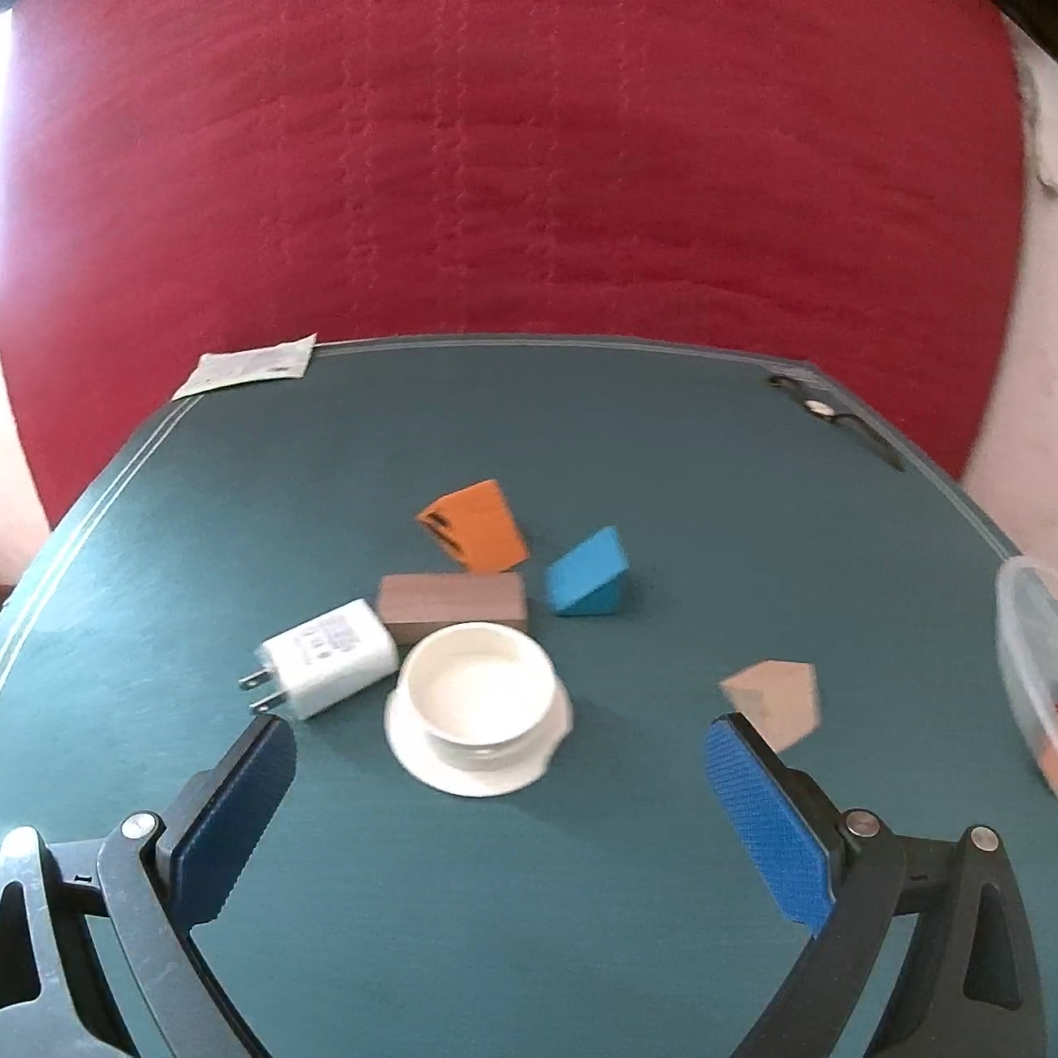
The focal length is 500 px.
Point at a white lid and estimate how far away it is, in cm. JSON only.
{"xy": [479, 708], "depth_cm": 16.0}
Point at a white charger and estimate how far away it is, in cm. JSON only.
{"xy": [327, 669], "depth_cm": 16.5}
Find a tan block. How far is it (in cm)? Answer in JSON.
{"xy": [779, 700], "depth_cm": 16.4}
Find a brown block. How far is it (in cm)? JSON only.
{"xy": [453, 603], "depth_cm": 20.0}
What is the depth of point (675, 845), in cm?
14.0
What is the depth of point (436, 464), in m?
0.306
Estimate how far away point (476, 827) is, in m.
0.146
